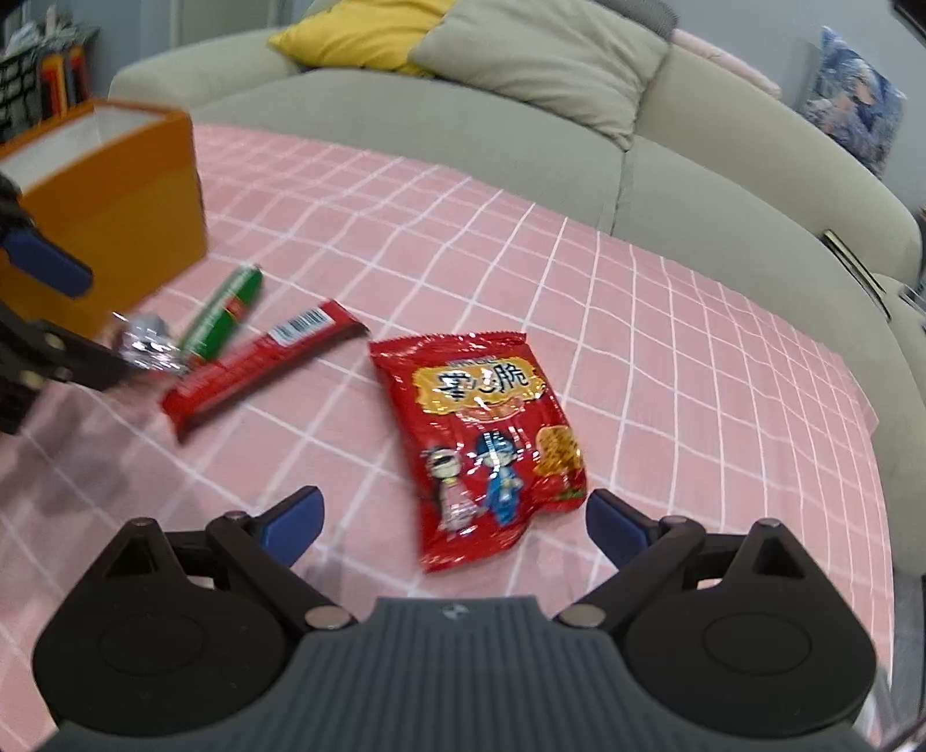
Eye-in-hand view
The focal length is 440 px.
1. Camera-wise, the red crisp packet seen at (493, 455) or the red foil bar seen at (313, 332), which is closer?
the red crisp packet
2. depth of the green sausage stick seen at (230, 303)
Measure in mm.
about 224 mm
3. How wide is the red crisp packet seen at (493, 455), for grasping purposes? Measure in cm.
about 7.8 cm
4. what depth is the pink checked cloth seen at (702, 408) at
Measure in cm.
about 26.7 cm
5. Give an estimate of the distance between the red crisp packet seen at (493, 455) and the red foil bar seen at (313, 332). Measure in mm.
about 117 mm
